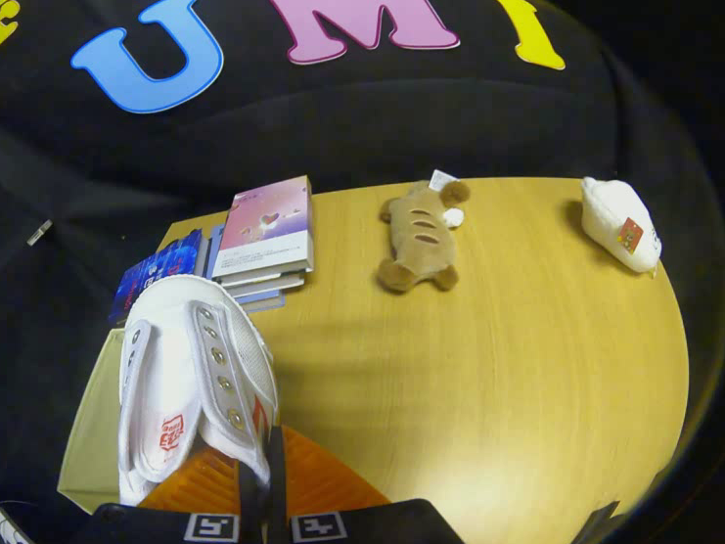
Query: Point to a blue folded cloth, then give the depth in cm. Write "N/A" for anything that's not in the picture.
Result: N/A
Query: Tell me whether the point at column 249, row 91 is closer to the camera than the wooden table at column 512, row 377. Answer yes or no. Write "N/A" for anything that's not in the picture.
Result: No
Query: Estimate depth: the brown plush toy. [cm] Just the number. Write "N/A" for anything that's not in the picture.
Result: 48.5
